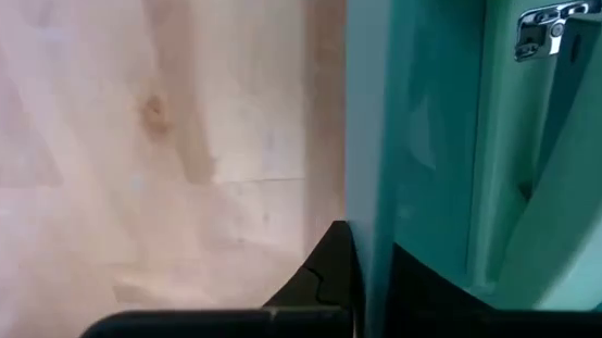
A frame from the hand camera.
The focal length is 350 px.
| camera range to the point at <212, 199> | 16.0 cm. |
| estimated depth of the point at <469, 198> | 13.5 cm. |
| Euclidean the point at <152, 30>–the point at <212, 199> | 7.4 cm. |
| line length the point at <338, 232> to the point at <488, 123> | 6.9 cm. |
| the point at <488, 123> depth (from camera) | 12.0 cm. |
